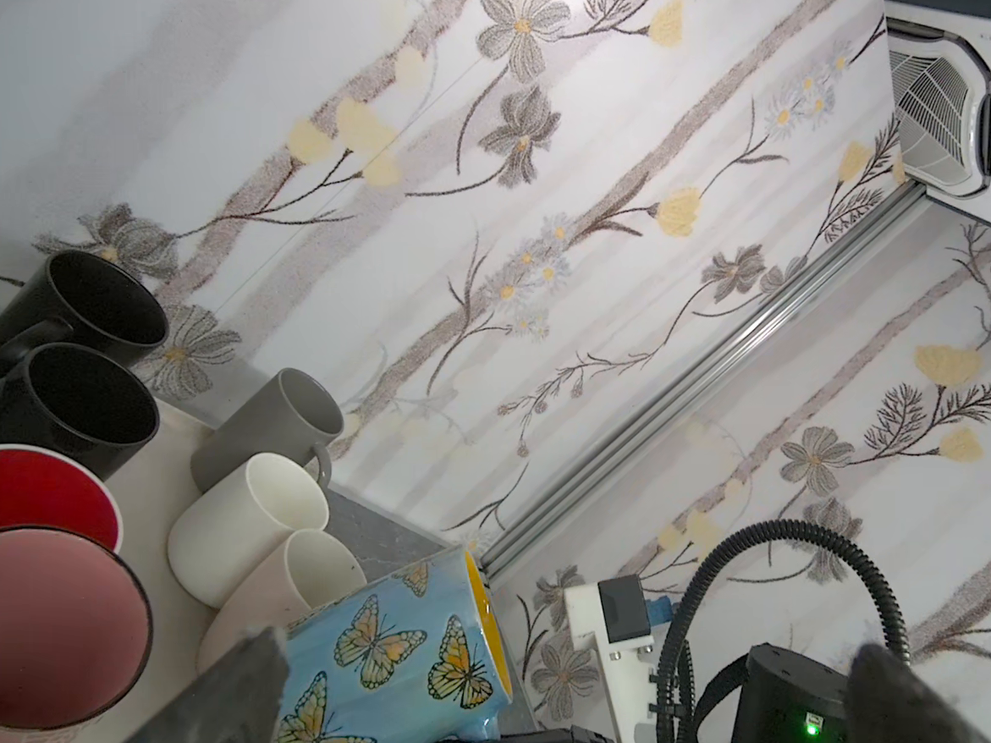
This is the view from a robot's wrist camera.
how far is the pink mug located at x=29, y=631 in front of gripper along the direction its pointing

11.5 centimetres

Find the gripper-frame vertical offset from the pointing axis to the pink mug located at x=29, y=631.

13.5 centimetres down

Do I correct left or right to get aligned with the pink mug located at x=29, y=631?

Left

